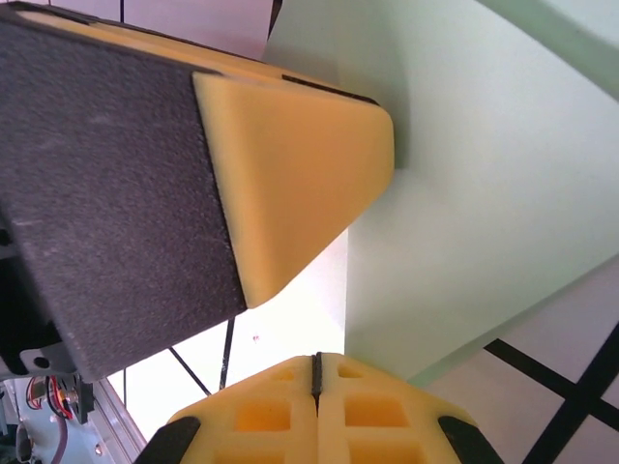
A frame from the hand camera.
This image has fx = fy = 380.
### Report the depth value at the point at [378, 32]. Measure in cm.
8.4 centimeters

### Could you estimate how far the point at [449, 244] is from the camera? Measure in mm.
82 millimeters

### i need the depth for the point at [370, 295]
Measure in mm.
99 millimeters

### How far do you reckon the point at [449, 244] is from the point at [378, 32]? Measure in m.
0.049 meters

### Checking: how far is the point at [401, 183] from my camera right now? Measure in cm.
8.7 centimeters

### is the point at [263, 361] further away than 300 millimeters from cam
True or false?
false

